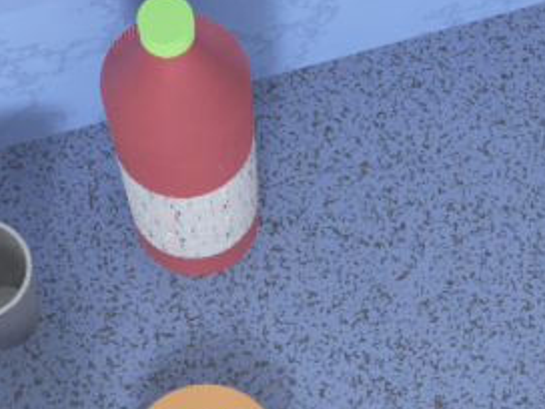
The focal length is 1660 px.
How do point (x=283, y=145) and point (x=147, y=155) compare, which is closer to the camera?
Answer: That's point (x=147, y=155).
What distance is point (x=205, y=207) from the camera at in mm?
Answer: Somewhere near 1043 millimeters.
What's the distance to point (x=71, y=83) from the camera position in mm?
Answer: Point (x=71, y=83) sits about 1138 millimeters away.
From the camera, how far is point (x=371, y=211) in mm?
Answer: Depth: 1183 millimeters.
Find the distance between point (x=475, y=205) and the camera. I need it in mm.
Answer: Roughly 1184 millimeters.
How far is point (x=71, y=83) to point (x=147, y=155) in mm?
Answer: Somewhere around 192 millimeters.
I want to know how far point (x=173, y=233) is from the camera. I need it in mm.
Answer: The camera is 1087 millimeters from point (x=173, y=233).
